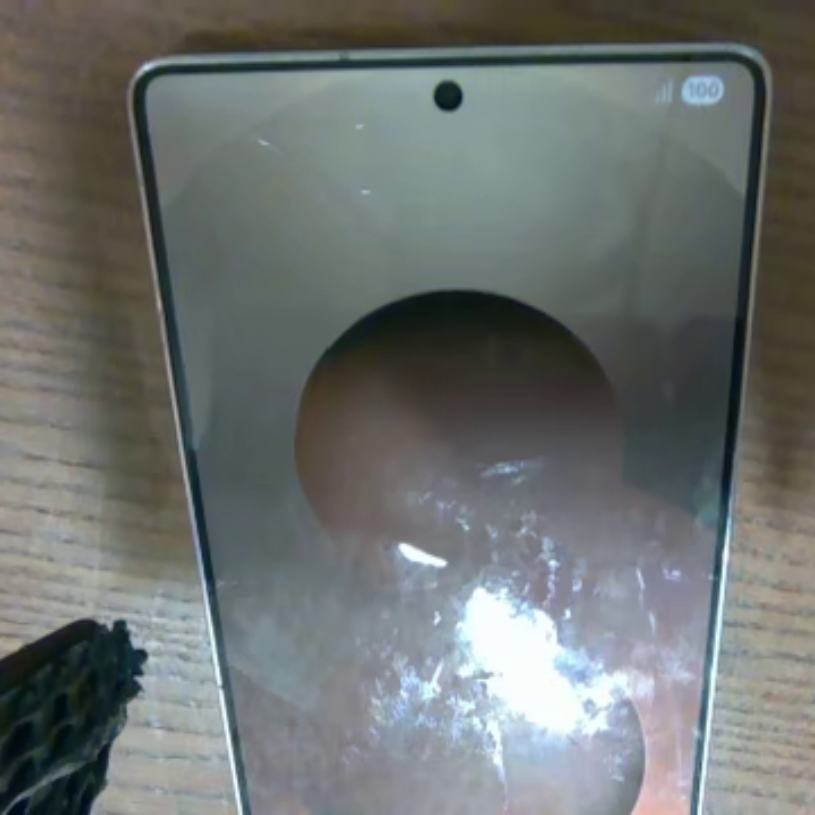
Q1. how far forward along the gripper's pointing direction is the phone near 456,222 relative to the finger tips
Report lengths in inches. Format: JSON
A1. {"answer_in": 0.9}

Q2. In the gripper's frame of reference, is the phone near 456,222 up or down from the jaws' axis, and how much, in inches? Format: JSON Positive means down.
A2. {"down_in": -2.1}

